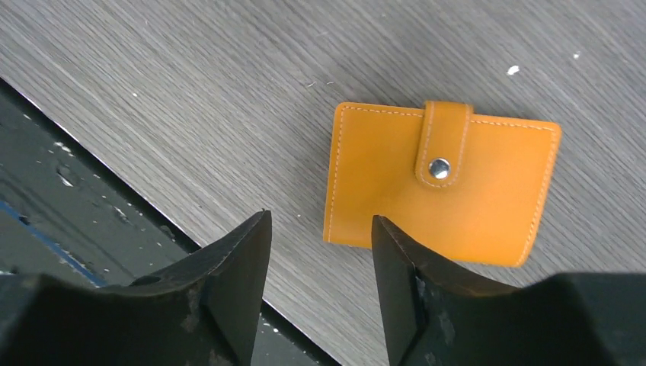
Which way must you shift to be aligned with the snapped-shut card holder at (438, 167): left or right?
Right

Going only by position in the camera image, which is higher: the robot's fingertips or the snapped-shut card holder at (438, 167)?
The snapped-shut card holder at (438, 167)

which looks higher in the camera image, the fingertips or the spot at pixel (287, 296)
The fingertips

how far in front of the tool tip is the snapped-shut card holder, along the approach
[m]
0.022 m

